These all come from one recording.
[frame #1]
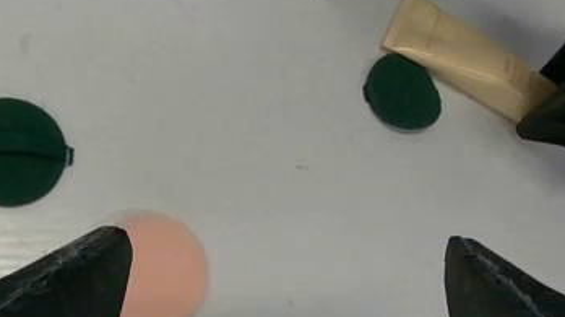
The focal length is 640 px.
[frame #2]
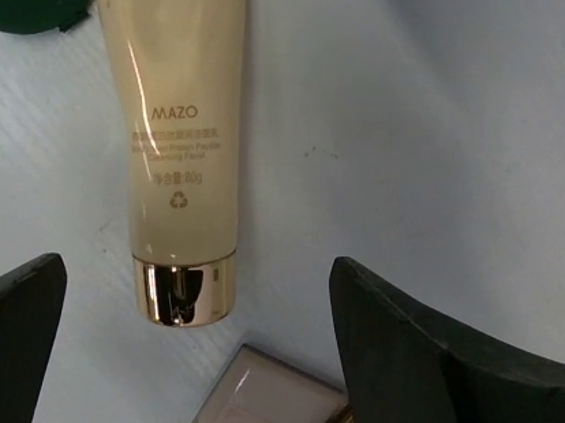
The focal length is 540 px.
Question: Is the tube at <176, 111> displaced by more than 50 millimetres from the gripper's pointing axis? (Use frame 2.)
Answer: No

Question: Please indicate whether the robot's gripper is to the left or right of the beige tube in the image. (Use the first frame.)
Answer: left

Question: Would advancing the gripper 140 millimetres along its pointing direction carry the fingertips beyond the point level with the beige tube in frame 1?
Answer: No

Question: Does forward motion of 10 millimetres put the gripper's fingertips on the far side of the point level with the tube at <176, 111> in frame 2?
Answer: No

